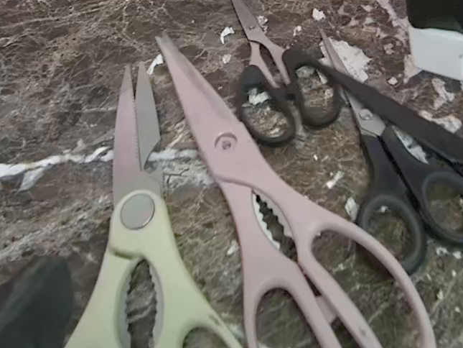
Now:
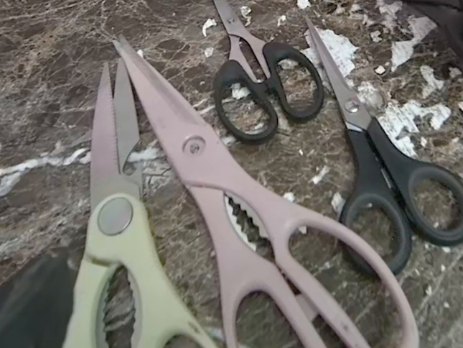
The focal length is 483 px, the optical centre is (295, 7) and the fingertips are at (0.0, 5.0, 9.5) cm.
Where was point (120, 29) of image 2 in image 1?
[140, 34]
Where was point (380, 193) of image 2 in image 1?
[396, 196]
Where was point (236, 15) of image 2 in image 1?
[256, 23]
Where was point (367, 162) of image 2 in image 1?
[382, 167]
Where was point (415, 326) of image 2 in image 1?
[432, 332]
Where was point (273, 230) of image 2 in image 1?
[297, 229]
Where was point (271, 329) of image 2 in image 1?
[286, 327]
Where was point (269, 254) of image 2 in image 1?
[292, 252]
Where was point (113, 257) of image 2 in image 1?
[135, 250]
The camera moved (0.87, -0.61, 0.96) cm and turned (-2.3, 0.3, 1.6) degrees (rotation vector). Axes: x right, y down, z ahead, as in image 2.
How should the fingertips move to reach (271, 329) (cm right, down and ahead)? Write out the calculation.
Match in image 1: (286, 327)
Lens distortion: small
Without the rotation = (286, 327) rotated by (2.3, -0.3, -1.6) degrees = (292, 300)
Disparity in y = 300 - 329 = -29 px
Pixels from centre = 300 - 7 = 293 px
Depth = (focal length × move down - pixels from centre × move ahead) / disparity = (483 × (-0.61) - 293 × 0.96) / (-29) = (-294.63 - 281.28) / (-29) = -575.91 / (-29) = 19.9 cm
Right of the camera ≈ -1.0 cm
Down from the camera ≈ 12.4 cm
Offset = (right, down, depth) - fingertips = (-1.0, 12.4, 19.9) - (0.0, 5.0, 9.5) = (-1.0, 7.4, 10.4) cm
Between the fingers? no
